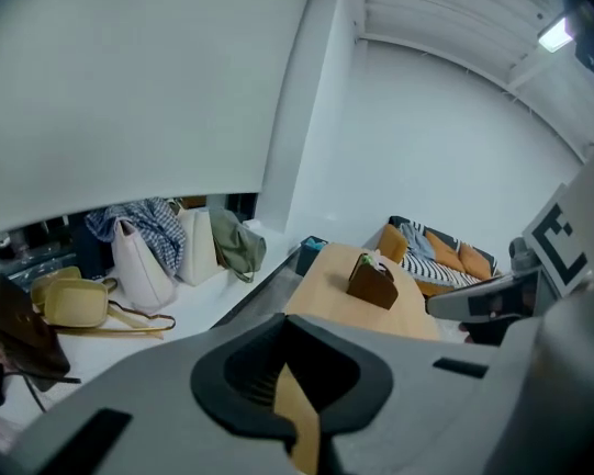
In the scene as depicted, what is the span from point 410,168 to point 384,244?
895 mm

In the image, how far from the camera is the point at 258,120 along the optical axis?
0.725 meters

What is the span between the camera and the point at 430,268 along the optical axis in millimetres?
1227

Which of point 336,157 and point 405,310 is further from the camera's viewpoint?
point 336,157

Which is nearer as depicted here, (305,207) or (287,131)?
(287,131)

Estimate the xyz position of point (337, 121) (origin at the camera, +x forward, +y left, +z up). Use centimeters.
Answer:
(137.1, -40.1, 110.8)

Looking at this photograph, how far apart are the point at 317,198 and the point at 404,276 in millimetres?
1106

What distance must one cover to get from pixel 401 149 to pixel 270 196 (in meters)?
1.566

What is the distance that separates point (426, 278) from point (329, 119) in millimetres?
1496

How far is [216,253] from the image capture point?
22.22 inches

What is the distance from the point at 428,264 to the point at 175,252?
1747 mm

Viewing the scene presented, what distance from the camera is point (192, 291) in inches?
18.15

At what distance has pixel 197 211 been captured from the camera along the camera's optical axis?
39.5 cm

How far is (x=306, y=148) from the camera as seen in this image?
0.920 m

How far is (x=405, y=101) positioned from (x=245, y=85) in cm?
183.2

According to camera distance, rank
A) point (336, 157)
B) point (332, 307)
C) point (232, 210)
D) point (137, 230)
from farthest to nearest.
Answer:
point (336, 157) → point (232, 210) → point (332, 307) → point (137, 230)

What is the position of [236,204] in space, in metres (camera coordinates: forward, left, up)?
(1.118, 0.429, 0.235)

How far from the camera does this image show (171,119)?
0.356m

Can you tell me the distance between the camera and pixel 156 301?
1.017 feet

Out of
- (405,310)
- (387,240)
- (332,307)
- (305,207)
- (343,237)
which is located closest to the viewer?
(332,307)

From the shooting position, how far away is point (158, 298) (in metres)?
0.313

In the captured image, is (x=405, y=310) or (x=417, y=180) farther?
(x=417, y=180)

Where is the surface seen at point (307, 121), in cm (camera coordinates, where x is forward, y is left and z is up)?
(81.9, -6.9, 65.6)
